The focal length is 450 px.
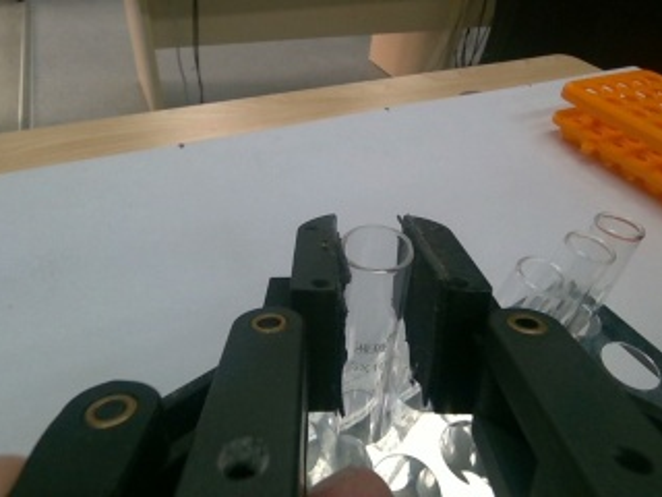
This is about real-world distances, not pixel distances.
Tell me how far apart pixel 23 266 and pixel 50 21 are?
2.872m

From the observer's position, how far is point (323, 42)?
2432mm

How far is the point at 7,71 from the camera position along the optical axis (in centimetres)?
194.2

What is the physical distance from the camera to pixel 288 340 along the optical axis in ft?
0.230

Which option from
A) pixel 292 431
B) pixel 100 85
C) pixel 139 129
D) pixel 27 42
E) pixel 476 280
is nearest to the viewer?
pixel 292 431

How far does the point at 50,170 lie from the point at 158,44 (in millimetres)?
1256

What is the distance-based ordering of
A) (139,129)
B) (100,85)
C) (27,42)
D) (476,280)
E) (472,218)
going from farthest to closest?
(27,42) → (100,85) → (139,129) → (472,218) → (476,280)

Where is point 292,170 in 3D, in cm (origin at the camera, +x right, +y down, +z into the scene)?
(-3.0, -6.0, 35.0)

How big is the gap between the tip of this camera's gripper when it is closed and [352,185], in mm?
237

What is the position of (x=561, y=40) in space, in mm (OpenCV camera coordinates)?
(675, -609, 1314)

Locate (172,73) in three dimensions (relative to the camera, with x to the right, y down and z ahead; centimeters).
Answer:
(-52.4, -57.9, 147.6)

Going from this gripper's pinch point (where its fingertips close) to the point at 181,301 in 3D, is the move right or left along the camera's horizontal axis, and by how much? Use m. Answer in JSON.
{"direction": "left", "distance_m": 0.091}

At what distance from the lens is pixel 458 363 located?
0.084 metres

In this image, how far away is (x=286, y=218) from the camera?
30.7 cm

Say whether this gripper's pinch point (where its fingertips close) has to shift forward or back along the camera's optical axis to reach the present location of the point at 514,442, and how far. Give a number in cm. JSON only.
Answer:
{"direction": "back", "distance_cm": 3.9}

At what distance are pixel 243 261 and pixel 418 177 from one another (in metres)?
0.164

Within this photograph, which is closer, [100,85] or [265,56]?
[100,85]

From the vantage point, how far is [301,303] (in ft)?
0.269

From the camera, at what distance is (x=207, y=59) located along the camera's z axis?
2.125m

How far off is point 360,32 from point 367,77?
1.602ft

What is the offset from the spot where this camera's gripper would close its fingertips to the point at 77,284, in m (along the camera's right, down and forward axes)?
(-0.149, 0.018, 0.135)

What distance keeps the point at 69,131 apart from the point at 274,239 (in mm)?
244

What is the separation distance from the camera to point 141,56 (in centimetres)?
149.1

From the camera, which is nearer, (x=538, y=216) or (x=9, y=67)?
(x=538, y=216)

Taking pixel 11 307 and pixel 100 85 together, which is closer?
pixel 11 307

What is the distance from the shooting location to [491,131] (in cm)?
42.8

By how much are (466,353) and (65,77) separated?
2345mm
